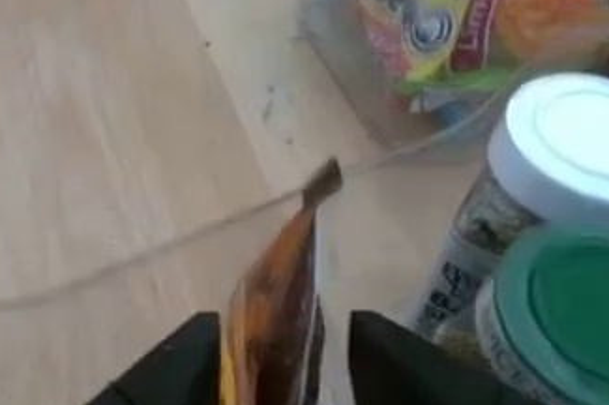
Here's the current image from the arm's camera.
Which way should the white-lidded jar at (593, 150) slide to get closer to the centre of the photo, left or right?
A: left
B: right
A: left
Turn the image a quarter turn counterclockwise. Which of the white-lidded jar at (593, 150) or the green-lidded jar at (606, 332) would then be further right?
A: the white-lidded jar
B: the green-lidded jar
B: the green-lidded jar
